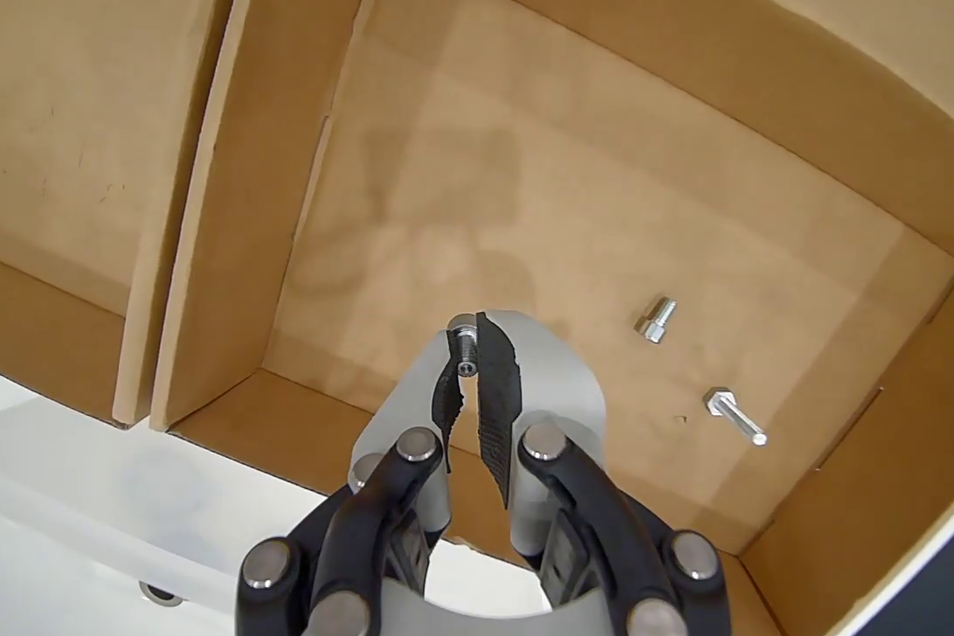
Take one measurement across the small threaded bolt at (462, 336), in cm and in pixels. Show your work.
Real size ≈ 2.0 cm
Endpoints: (462, 314), (462, 376)
Apparent size = 376 - 314 = 62 px
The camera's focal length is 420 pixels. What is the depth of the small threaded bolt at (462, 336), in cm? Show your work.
Depth = focal length · real size / apparent size = 420 · 2.0 / 62 = 13.5 cm
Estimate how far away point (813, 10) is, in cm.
10.7
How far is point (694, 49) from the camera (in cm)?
14.2
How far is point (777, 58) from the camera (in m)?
0.13
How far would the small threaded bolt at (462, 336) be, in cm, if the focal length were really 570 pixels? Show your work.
Depth = focal length · real size / apparent size = 570 · 2.0 / 62 = 18.4 cm
